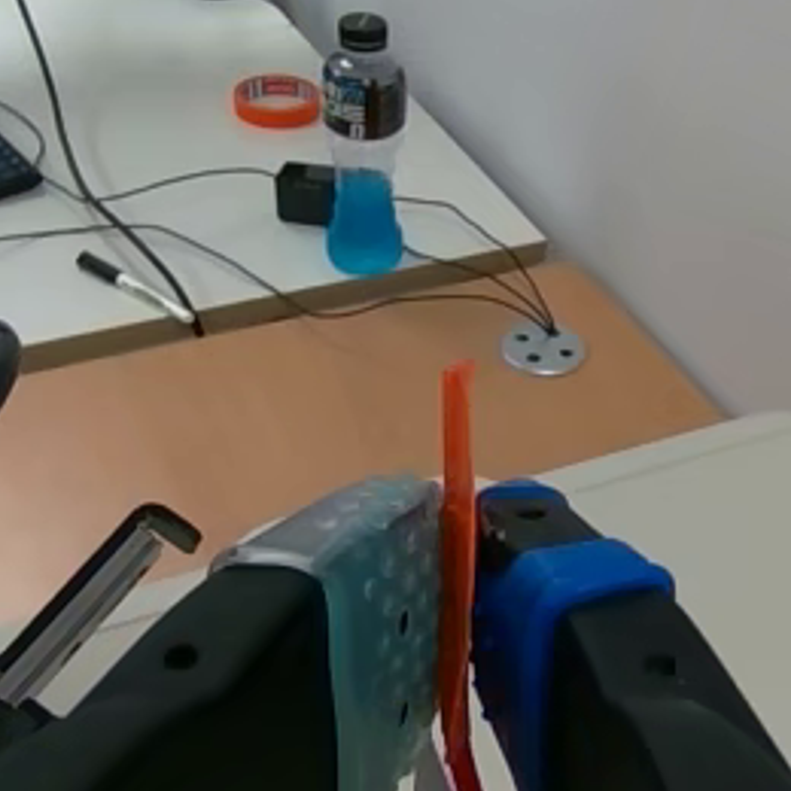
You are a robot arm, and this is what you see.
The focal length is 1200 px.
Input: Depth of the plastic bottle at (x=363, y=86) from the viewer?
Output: Approximately 94.5 centimetres
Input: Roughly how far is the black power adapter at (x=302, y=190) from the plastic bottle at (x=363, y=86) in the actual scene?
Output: Approximately 16.8 centimetres
